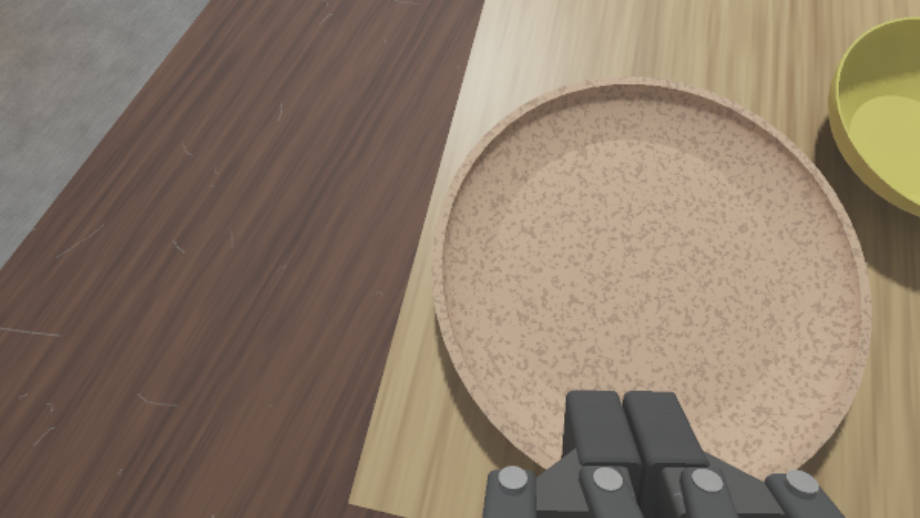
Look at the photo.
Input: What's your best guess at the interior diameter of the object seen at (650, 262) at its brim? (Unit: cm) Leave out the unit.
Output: 16.4
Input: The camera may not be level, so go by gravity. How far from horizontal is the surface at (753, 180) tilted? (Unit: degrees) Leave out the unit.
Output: 24
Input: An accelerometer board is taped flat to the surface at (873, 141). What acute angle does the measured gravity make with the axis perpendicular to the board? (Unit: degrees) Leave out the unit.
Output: 0
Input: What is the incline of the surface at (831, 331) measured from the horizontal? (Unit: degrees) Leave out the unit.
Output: 34
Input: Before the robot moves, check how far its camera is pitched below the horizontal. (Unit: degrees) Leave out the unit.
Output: 75
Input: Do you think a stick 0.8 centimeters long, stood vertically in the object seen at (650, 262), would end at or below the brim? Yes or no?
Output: Yes.
